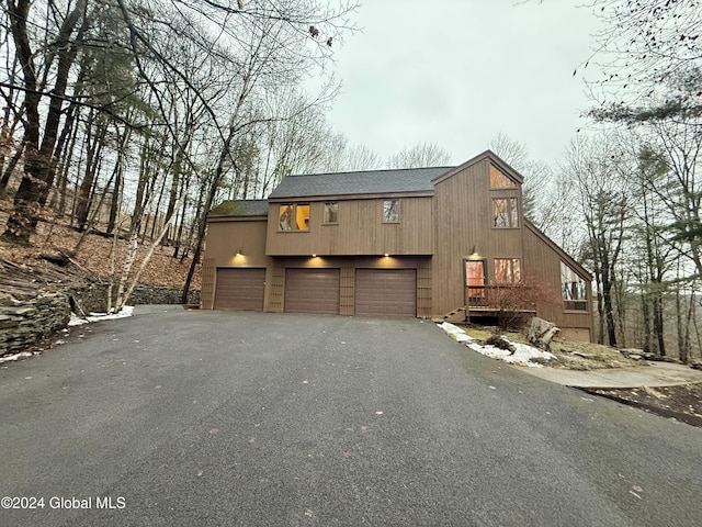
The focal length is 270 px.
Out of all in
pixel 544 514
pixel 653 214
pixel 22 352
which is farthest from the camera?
pixel 653 214

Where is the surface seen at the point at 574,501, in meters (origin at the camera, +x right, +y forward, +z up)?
(1.49, 1.81, -1.58)

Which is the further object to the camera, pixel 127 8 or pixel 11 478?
pixel 127 8

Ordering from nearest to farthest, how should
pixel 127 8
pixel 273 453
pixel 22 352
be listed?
pixel 273 453 → pixel 127 8 → pixel 22 352

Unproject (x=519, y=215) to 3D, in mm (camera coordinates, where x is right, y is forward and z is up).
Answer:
(6507, 10484, 1844)

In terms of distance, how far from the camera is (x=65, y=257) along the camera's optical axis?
823cm

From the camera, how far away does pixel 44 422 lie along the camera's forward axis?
254 cm

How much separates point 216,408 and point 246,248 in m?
10.5

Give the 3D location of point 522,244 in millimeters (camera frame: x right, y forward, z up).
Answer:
(6545, 10344, 732)

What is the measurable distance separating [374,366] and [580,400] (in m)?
2.73

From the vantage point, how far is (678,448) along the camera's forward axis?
256 centimetres

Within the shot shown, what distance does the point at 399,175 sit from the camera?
12547 mm

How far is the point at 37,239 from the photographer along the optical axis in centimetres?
879

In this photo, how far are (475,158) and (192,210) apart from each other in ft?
62.7

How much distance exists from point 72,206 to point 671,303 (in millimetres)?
28080

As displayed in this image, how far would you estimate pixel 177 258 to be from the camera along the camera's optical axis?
1812 centimetres

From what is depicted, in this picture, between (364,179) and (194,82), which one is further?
(364,179)

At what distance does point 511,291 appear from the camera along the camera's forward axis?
8930mm

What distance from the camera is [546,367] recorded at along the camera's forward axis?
4863 mm

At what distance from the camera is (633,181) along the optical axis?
12.1 meters

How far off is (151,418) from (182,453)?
2.58 ft

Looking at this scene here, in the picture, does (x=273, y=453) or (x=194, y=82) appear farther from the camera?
(x=194, y=82)

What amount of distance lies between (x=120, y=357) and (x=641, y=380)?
8461mm
